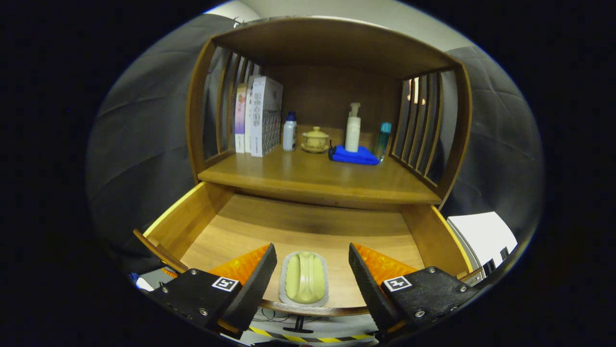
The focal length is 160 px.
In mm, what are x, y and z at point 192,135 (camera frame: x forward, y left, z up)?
(226, 231, 99)

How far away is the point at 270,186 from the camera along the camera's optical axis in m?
0.266

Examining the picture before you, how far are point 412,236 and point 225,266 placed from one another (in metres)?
0.367

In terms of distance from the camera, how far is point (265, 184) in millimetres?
270

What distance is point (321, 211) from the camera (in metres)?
0.364

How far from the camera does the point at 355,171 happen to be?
363mm

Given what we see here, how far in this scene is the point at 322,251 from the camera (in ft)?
0.839

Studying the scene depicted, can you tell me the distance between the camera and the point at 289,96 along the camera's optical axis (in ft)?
1.566

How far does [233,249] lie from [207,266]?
0.068 meters

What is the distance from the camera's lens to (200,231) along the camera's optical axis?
255mm

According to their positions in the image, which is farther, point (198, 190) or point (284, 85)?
point (284, 85)

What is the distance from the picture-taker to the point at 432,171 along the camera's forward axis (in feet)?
1.013

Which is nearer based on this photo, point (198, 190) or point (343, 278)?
point (343, 278)

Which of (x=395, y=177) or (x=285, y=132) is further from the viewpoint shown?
(x=285, y=132)

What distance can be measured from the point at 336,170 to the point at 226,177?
23.7 centimetres

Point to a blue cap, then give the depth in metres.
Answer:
(291,116), 0.419 metres

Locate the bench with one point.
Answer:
(313, 179)

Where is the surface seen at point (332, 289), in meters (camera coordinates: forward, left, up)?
(0.181, -0.031, -0.191)

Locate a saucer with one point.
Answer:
(314,150)

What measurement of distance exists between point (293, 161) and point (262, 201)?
5.56 inches
